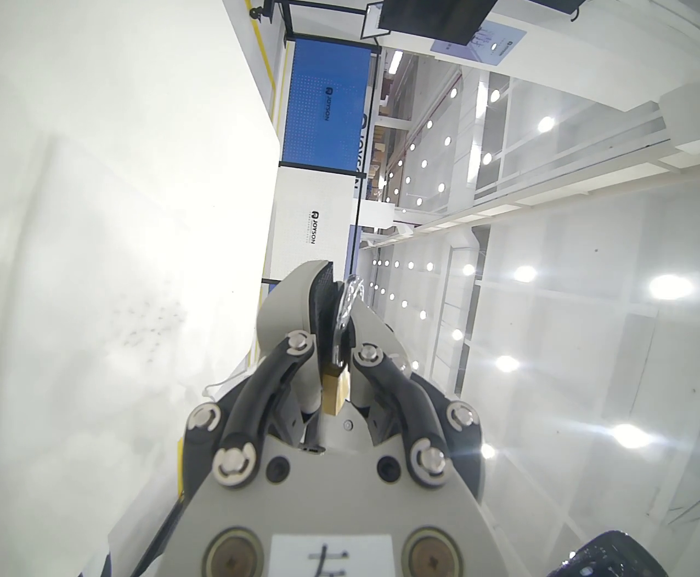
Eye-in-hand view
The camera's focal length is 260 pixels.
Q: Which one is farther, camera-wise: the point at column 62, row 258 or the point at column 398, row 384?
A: point at column 62, row 258
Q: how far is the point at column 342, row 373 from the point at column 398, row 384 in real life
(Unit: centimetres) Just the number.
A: 4.3
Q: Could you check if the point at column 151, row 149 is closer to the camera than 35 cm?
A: yes
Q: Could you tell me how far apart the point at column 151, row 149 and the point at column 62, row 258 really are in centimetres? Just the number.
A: 12.3
